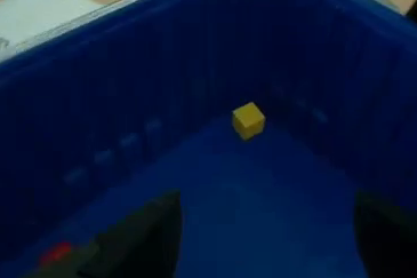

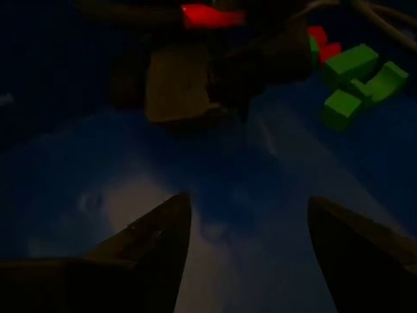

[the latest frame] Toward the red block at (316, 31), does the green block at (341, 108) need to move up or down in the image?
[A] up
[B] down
A
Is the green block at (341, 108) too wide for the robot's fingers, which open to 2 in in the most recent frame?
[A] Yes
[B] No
B
